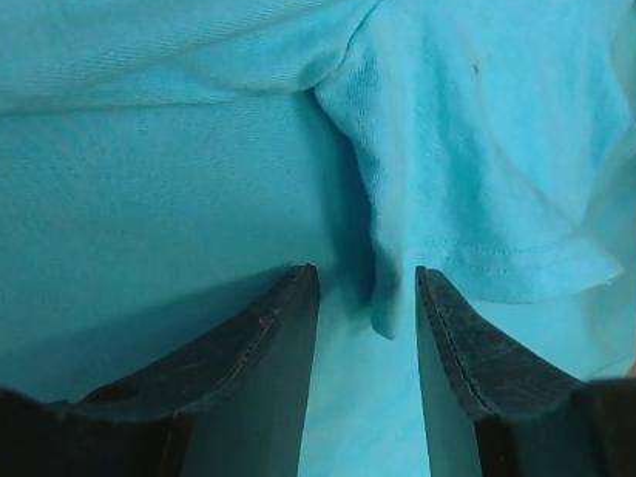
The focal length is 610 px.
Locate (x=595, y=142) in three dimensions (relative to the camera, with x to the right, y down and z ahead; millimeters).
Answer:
(117, -40, 242)

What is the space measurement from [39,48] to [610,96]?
0.216 metres

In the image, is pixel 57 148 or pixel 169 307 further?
pixel 169 307

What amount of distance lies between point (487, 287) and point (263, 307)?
87 mm

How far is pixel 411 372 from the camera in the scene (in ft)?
0.624

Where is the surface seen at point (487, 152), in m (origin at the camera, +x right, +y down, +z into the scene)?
(0.049, -0.025, 0.169)

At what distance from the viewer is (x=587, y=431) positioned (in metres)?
0.038

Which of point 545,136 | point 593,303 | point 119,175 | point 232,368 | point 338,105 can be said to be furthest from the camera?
point 593,303

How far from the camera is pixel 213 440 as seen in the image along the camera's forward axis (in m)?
0.074

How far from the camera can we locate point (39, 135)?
101mm

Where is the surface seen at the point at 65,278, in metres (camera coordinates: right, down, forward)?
(-0.043, 0.007, 0.110)

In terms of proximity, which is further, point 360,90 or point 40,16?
point 360,90

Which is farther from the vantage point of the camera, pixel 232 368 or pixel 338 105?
pixel 338 105

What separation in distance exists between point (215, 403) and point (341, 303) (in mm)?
89

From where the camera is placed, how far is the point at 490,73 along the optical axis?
0.580ft

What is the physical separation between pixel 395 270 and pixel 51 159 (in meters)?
0.083

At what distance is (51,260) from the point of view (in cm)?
10.8

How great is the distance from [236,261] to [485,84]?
9.4cm

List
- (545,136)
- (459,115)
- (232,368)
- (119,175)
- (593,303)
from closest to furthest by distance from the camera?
(232,368), (119,175), (459,115), (545,136), (593,303)

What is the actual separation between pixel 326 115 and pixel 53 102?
0.062 meters

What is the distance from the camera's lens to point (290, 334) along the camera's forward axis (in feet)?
0.413

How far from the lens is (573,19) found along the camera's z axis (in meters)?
0.205

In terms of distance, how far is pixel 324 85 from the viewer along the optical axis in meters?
0.133
